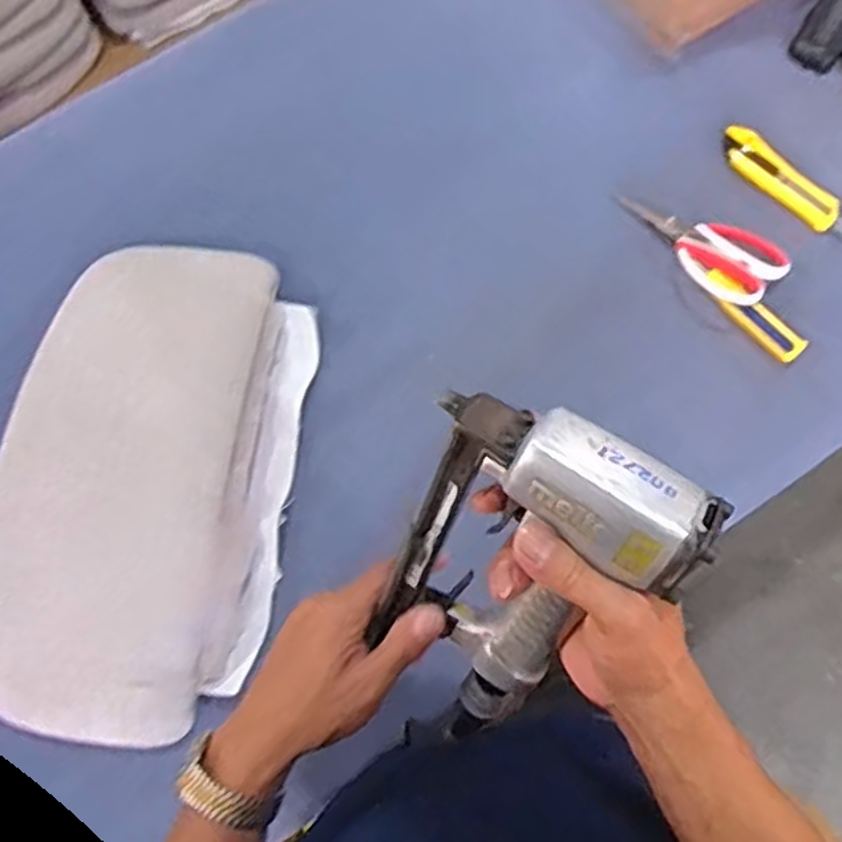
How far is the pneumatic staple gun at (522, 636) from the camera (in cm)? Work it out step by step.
Endpoints: (559, 407), (447, 742)
Real size ~ 18.5 cm
Apparent size = sqrt((559 - 447)**2 + (742 - 407)**2) = 353 px
Focal length ~ 800 px
Depth = focal length * real size / apparent size = 800 * 18.5 / 353 = 41.9 cm
